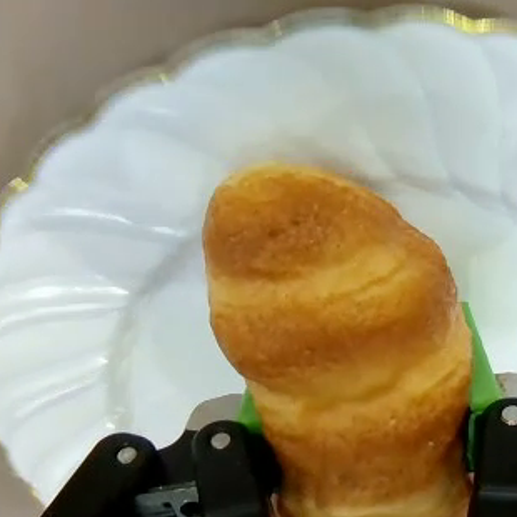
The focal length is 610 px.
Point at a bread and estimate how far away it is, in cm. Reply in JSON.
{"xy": [339, 322], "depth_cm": 10.3}
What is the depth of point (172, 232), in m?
0.135
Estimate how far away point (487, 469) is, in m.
0.085
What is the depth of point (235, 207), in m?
0.112
